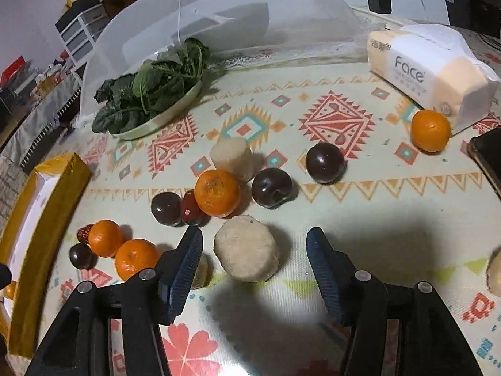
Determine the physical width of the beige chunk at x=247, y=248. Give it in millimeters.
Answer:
Roughly 32 millimeters.
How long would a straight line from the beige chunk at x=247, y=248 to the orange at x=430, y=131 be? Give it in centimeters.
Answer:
Roughly 16 centimeters.
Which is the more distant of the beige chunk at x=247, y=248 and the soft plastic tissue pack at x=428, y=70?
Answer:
The soft plastic tissue pack.
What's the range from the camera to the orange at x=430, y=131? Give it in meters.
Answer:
Roughly 0.13 meters.
